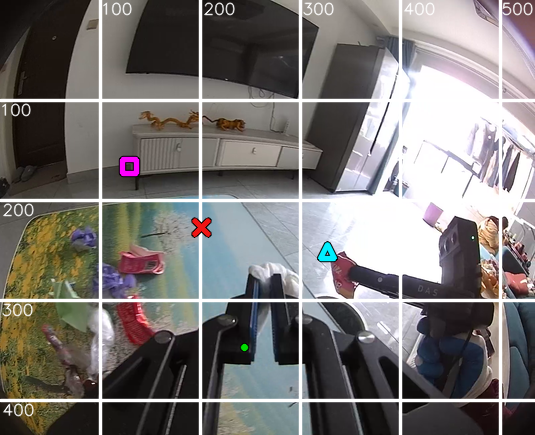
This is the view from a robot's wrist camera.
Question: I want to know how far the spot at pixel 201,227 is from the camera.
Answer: That's 40 centimetres.

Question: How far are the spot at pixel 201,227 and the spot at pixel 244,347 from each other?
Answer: 36 centimetres or so.

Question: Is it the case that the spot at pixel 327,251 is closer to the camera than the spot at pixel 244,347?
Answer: Nope

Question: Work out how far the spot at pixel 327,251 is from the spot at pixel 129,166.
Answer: They're about 159 centimetres apart.

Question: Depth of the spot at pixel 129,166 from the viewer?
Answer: It's roughly 132 centimetres from the lens.

